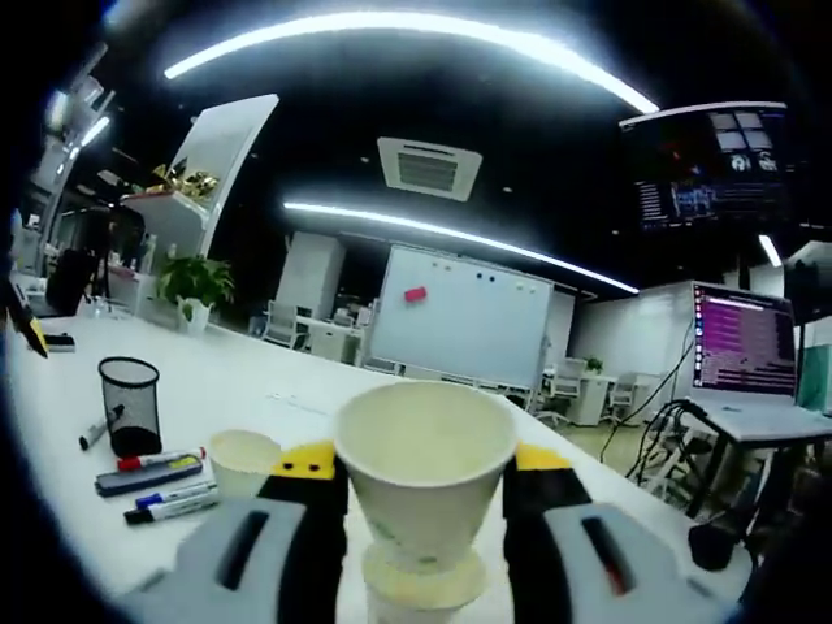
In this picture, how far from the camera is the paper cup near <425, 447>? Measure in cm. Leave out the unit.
12.7
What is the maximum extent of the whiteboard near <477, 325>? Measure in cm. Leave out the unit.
86.8
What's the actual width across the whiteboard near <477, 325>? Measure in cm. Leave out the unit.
58.7
